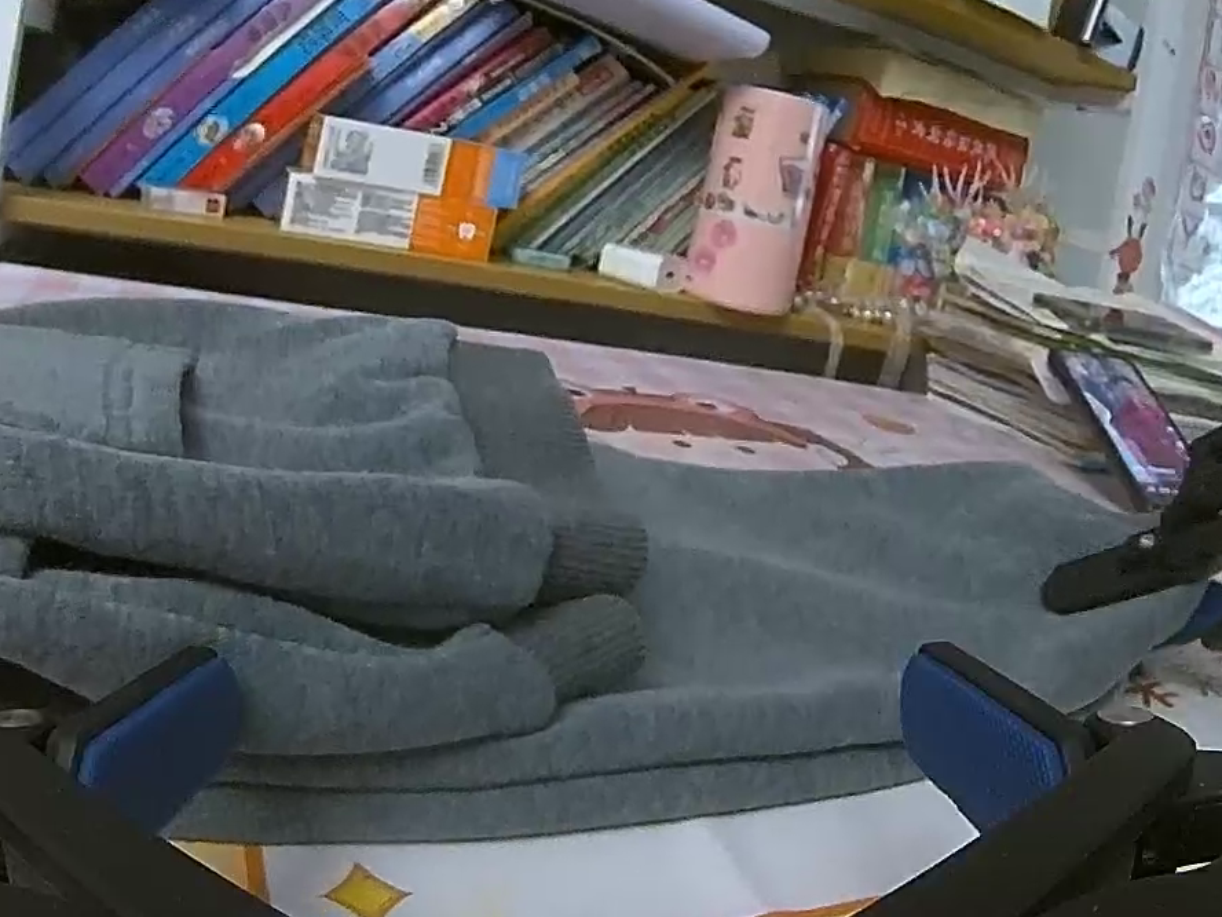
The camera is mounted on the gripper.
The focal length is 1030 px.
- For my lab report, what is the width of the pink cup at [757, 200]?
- 0.08 m.
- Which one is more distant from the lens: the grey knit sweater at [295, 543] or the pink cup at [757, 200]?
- The pink cup.
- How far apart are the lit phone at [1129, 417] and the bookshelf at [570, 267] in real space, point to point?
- 0.41 m.
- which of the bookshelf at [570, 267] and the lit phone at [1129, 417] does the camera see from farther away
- The bookshelf.
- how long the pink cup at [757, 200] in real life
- 0.16 m.
